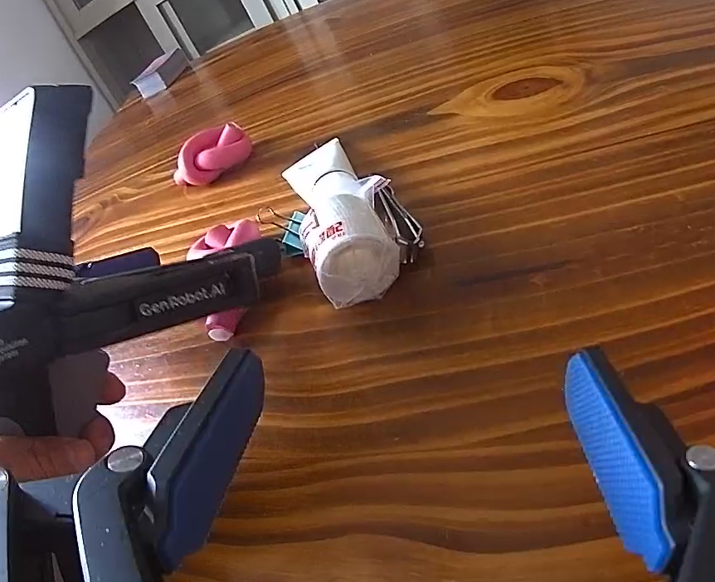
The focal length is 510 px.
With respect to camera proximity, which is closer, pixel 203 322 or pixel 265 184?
pixel 203 322

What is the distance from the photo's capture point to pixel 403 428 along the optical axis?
0.178 m

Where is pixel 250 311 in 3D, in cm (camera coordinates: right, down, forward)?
(-5.3, 1.1, 25.4)

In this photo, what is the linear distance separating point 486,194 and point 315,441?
0.138 metres

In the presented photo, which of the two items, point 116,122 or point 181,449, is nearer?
point 181,449

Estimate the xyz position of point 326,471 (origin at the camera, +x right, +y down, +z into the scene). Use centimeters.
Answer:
(-1.2, 6.6, 17.9)

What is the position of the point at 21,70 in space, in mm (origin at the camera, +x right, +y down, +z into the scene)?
(-1102, -649, 1271)

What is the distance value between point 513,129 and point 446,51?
0.145 meters

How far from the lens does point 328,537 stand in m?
0.162

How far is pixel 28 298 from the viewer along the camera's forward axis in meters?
0.145

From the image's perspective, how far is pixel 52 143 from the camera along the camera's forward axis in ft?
0.501

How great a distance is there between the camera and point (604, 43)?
11.21 inches

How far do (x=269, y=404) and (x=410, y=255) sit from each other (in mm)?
90

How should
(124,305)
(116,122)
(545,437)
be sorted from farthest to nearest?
(116,122) > (124,305) > (545,437)

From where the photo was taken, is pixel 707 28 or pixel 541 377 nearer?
pixel 541 377

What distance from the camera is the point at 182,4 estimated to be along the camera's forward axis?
147.0 centimetres

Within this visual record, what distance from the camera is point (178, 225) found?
0.356 meters

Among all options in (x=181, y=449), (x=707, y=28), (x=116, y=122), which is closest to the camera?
(x=181, y=449)

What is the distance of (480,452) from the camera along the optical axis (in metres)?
0.159

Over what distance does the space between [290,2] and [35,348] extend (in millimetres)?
1607

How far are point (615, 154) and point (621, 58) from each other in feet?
0.335

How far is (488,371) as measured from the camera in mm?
178

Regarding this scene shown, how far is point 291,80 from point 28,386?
0.391m
